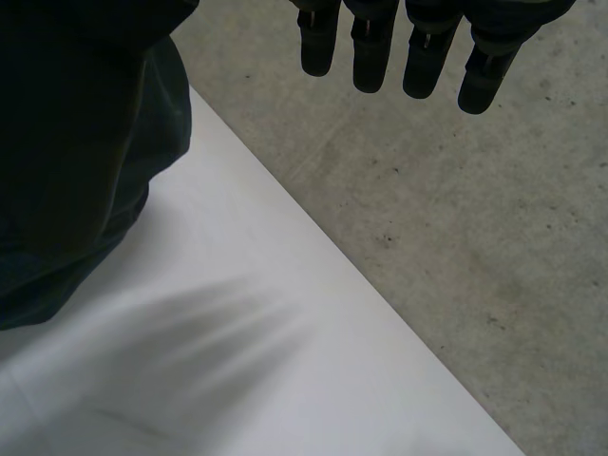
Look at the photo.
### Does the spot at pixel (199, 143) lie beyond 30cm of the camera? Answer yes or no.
Yes

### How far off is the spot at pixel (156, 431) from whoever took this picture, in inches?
7.9in

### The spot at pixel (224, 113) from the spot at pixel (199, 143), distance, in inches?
9.4in

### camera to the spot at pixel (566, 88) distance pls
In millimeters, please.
530mm

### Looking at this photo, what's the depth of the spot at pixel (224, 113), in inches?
30.5in

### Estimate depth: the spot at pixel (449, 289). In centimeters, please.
60.6cm

